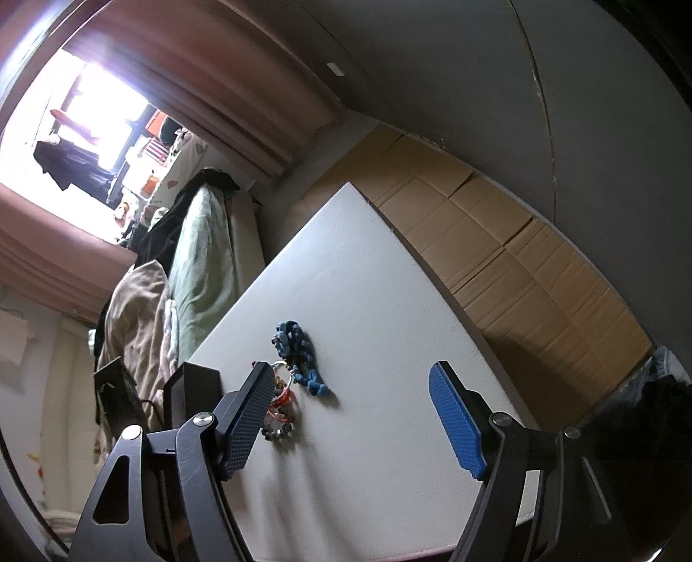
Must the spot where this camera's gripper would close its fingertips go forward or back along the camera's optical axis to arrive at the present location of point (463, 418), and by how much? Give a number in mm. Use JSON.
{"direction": "back", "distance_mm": 51}

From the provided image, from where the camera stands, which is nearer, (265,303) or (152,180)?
(265,303)

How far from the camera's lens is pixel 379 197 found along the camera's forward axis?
909 millimetres

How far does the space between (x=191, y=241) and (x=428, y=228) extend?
29.61 inches

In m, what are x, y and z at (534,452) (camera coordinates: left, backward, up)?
(-0.060, -0.060, -0.050)

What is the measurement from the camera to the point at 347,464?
0.181m

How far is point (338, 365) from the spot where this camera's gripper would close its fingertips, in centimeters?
9.3

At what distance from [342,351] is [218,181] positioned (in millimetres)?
1247

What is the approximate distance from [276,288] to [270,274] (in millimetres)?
29

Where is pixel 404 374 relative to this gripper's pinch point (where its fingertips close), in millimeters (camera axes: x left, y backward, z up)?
(-37, -51, -18)

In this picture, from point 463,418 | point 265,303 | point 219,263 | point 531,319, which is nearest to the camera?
point 463,418

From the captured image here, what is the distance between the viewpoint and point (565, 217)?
0.430 metres

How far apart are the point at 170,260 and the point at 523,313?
1.143m

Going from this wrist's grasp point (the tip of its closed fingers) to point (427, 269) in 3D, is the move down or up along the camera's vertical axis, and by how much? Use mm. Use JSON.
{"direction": "up", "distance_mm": 60}

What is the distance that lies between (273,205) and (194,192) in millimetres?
485

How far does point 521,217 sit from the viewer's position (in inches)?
22.30

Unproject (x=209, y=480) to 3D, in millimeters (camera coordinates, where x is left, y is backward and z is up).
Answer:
(35, -48, -46)

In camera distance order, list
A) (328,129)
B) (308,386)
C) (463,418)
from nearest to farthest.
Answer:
(463,418)
(308,386)
(328,129)

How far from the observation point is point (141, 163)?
1.511 meters

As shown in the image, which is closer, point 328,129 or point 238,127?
point 238,127

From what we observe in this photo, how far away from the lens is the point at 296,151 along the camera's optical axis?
1.397 meters

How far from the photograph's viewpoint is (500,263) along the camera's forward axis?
57.2 centimetres

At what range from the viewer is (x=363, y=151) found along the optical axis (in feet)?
3.553

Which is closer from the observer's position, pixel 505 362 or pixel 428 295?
pixel 428 295

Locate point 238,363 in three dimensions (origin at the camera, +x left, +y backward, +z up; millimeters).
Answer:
(144, -317, -86)

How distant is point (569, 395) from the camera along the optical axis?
1.240 feet

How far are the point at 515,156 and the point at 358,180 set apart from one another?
67.9 cm
